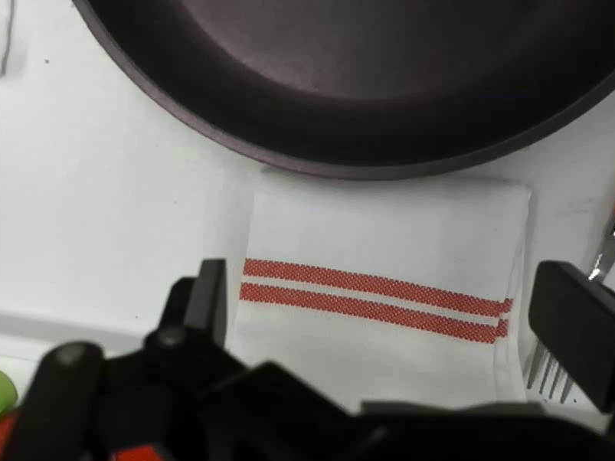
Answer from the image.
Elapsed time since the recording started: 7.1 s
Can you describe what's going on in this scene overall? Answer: A black gripper is positioned over a white surface, with a folded white cloth with red stripes between its fingers. A dark round pan fills the top of the view, and a metal fork lies on the right. Bits of something green and something red peek in at the lower left.
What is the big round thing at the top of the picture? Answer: A dark frying pan
The surface at (x=302, y=189) and the surface at (x=594, y=453): which of them is farther from the lens? Reply in plain English. Answer: It's the surface at (x=302, y=189).
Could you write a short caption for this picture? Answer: A robot gripper hovers over a folded striped cloth beside a dark pan on a white surface.
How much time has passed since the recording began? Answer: 7.1 seconds have passed since the recording started.
Can you tell me whether the surface at (x=567, y=276) or the point near (x=377, y=233) is closer to the camera? Reply in plain English. Answer: Going with the surface at (x=567, y=276).
